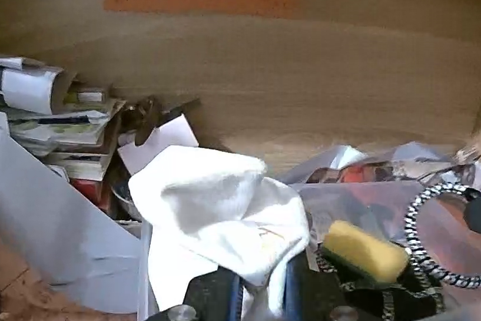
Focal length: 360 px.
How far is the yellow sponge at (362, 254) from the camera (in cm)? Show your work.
Actual size ≈ 2.9 cm
Edges: (355, 271), (372, 235)
Size in the image = √((372 − 355)² + (271 − 235)²) = 40 px
Depth = focal length × actual size ÷ size in the image = 360 × 2.9 ÷ 40 = 26.1 cm
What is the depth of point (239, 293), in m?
0.096
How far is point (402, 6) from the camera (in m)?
0.387
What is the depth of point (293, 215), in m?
0.124
